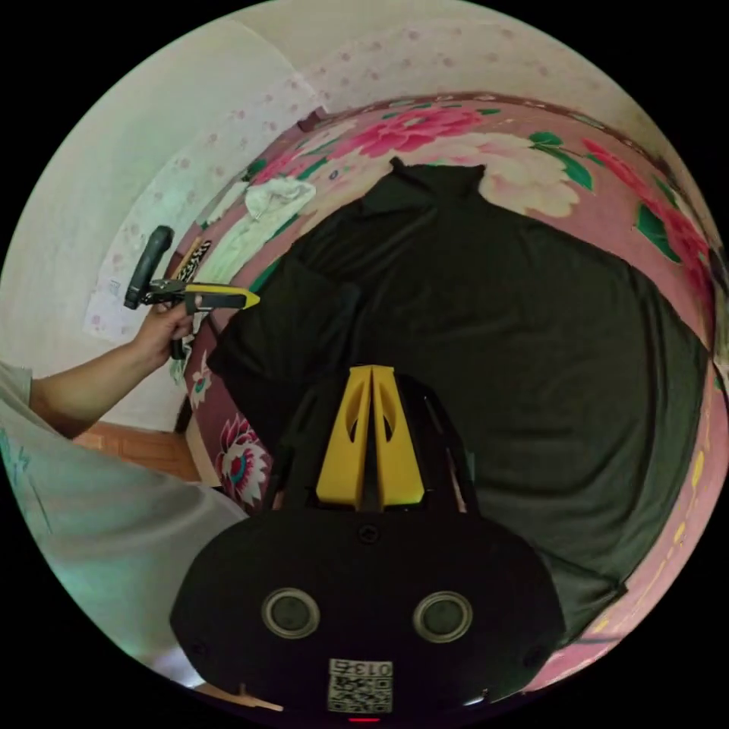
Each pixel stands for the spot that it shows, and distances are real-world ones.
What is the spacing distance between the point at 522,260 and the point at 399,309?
8.33 inches

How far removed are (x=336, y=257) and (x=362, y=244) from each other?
5.8 centimetres

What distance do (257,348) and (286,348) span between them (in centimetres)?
8.1

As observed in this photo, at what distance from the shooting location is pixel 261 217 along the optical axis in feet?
2.060

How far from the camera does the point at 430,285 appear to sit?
29.8 cm

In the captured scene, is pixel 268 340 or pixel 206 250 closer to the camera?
pixel 268 340

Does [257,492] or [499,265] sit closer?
[499,265]

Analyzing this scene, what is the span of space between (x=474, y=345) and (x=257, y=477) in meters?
0.424

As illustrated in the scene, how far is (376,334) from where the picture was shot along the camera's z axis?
314 mm

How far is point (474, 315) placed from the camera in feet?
0.849

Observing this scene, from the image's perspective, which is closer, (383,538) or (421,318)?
(383,538)

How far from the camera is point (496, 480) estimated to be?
198 millimetres

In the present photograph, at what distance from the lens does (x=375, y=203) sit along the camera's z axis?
1.299ft

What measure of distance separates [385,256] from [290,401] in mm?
302

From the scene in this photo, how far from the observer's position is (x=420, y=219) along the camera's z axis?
0.343m

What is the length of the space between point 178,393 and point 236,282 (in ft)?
8.506

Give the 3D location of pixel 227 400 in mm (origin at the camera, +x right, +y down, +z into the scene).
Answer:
(-324, 71, 432)

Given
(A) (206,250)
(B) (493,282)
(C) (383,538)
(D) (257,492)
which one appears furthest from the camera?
(A) (206,250)

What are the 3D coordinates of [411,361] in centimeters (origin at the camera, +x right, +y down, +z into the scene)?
(6.1, -1.2, 28.1)

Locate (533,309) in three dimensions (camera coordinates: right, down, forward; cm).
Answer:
(22.5, -8.1, 22.5)

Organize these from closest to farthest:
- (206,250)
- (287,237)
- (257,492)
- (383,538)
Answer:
(383,538) → (257,492) → (287,237) → (206,250)

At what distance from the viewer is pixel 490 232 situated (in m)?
0.278

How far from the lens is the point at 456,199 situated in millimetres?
324
